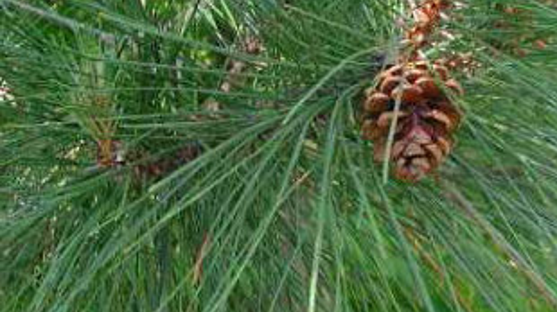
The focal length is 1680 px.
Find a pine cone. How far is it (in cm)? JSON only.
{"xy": [412, 117], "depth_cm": 67.6}
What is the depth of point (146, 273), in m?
0.80
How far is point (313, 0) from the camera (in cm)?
74.6
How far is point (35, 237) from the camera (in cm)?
79.8
